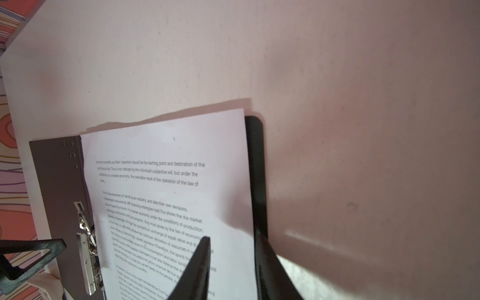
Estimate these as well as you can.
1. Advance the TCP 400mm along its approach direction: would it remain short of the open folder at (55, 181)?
no
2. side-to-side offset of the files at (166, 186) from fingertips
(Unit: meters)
left by 0.050
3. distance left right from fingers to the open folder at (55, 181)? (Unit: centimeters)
left by 30.3
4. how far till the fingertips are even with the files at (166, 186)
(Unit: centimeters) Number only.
4.6
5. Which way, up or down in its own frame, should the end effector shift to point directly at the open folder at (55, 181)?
down
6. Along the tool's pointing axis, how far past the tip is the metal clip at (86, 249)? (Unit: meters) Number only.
0.085
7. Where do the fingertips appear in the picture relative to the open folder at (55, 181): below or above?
below
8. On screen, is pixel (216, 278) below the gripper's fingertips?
yes
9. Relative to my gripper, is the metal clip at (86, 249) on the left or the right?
left
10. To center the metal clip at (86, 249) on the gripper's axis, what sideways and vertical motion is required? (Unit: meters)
left by 0.193 / down by 0.126
